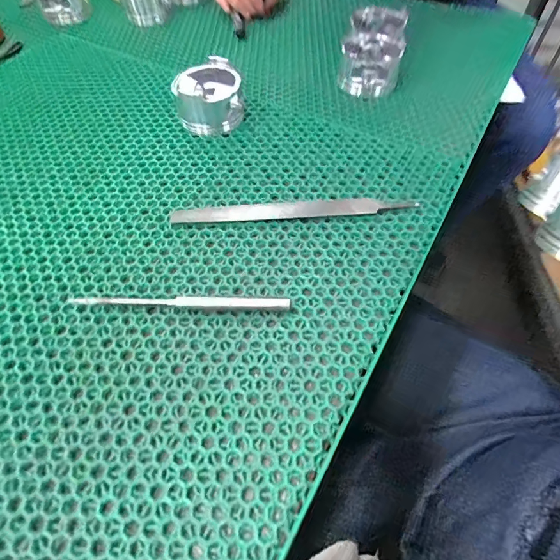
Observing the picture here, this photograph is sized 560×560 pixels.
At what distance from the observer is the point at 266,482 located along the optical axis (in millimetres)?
252

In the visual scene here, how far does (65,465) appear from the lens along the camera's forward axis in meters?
0.258

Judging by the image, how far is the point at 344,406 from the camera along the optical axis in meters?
0.278

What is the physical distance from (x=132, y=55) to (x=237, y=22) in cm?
17.3

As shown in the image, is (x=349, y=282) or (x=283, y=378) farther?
(x=349, y=282)

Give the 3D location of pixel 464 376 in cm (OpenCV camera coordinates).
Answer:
(22.6, 11.8, 46.6)

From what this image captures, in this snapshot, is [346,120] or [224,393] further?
[346,120]

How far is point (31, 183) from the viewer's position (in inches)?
16.20

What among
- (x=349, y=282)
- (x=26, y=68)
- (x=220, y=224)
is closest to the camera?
(x=349, y=282)

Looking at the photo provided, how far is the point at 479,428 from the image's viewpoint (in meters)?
0.425

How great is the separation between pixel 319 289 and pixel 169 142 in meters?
0.261

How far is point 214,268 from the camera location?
13.63 inches

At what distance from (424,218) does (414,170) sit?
72 millimetres

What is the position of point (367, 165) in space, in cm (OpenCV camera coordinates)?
(9.6, -12.6, 41.8)

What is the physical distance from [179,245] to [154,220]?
44 mm

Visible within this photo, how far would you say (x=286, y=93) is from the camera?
0.498 metres

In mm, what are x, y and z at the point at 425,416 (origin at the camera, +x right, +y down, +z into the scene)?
(180, 169, 473)

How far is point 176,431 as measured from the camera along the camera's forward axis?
0.270 m

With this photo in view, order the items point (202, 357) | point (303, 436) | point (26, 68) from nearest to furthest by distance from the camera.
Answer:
point (303, 436), point (202, 357), point (26, 68)

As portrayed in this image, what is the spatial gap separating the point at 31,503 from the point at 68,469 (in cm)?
2.7

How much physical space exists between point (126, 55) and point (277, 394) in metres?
0.541

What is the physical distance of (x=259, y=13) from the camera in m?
0.600

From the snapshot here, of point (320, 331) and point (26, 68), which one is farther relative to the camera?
point (26, 68)
